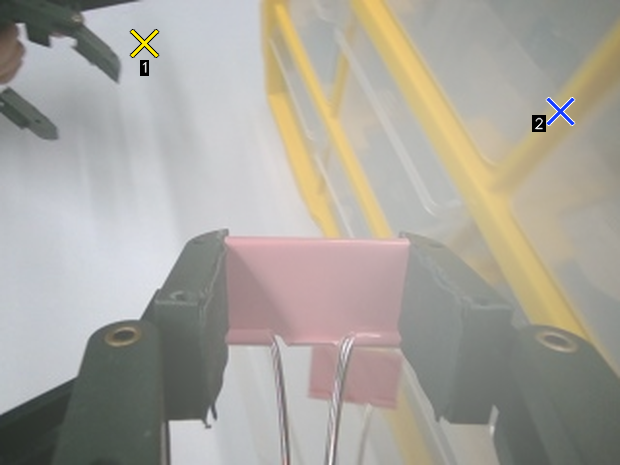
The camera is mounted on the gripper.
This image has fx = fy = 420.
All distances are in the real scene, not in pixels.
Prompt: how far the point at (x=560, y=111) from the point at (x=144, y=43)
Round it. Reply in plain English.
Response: Between the point at (x=560, y=111) and the point at (x=144, y=43), the distance is 19 in.

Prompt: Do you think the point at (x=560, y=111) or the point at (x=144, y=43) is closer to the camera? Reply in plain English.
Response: Of the two, the point at (x=560, y=111) and the point at (x=144, y=43), the one nearest the camera is the point at (x=560, y=111).

